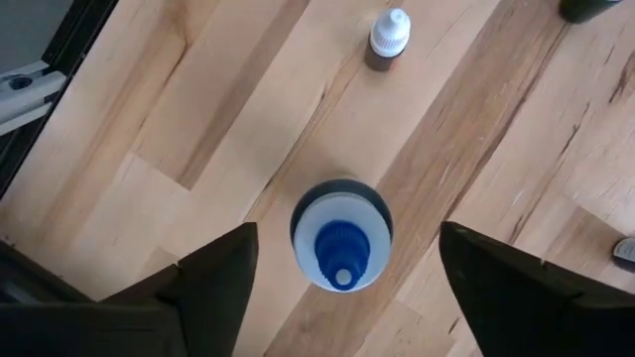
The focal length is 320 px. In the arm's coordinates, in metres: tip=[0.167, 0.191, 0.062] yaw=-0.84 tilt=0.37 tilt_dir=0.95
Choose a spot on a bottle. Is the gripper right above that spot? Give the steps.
Bottle: pixel (340, 217)
Where the gripper would land: (352, 234)
Offset right in the picture ≈ -0.003 m
Offset up in the picture ≈ 0.008 m
Picture right, in the arm's axes = (cos(yaw), sin(yaw)) = (cos(-0.84), sin(-0.84)) = (0.667, -0.745)
Picture up, in the arm's axes = (-sin(yaw), cos(yaw)) = (0.745, 0.667)
Move = offset right * picture right + offset up * picture up = -0.003 * (0.667, -0.745) + 0.008 * (0.745, 0.667) = (0.004, 0.008) m
Goal = tip + move = (0.167, 0.191) + (0.004, 0.008) = (0.171, 0.199) m
Length of the move = sqrt(0.004^2 + 0.008^2) = 0.009 m
Lined up (within 0.02 m)? 0.009 < 0.02, so yes
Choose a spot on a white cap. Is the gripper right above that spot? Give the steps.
White cap: pixel (391, 29)
Where the gripper would land: (352, 234)
Offset right in the picture ≈ 0.018 m
Offset up in the picture ≈ 0.085 m
Picture right, in the arm's axes = (cos(yaw), sin(yaw)) = (cos(-0.84), sin(-0.84)) = (0.667, -0.745)
Picture up, in the arm's axes = (-sin(yaw), cos(yaw)) = (0.745, 0.667)
Move = offset right * picture right + offset up * picture up = 0.018 * (0.667, -0.745) + 0.085 * (0.745, 0.667) = (0.075, 0.043) m
Goal = tip + move = (0.167, 0.191) + (0.075, 0.043) = (0.242, 0.234) m
Length of the move = sqrt(0.075^2 + 0.043^2) = 0.086 m
Lined up (within 0.02 m)? 0.086 >= 0.02, so no
